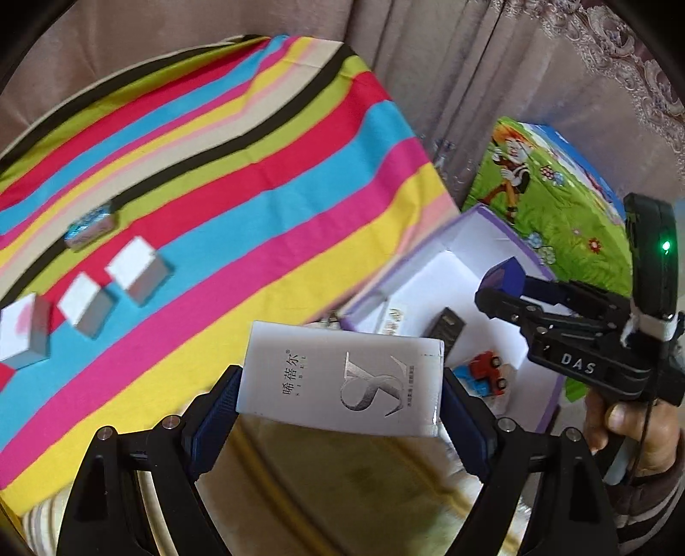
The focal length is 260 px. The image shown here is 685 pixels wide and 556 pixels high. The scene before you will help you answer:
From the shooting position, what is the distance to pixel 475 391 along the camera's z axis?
0.25 m

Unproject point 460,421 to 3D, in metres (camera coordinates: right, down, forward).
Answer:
(0.041, 0.043, 0.075)

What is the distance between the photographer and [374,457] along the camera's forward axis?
0.11 m

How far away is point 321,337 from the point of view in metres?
0.10

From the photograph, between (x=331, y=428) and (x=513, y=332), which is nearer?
(x=331, y=428)

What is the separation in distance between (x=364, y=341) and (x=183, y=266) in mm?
197

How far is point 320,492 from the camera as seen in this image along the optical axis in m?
0.10

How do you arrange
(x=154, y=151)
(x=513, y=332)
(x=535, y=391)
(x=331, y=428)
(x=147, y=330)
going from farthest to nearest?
(x=513, y=332) > (x=154, y=151) > (x=535, y=391) > (x=147, y=330) > (x=331, y=428)

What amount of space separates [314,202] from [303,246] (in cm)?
6.2

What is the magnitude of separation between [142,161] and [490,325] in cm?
61.3

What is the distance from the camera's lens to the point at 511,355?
1.156ft

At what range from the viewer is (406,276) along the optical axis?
369mm

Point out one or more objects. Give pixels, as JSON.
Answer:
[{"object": "purple-rimmed storage box", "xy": [433, 246]}]

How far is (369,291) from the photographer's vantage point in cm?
23.7

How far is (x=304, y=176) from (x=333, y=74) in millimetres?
200

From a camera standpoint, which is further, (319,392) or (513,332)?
(513,332)

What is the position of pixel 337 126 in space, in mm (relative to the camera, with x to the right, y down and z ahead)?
(-1, -229, 306)

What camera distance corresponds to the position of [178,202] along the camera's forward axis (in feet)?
0.83
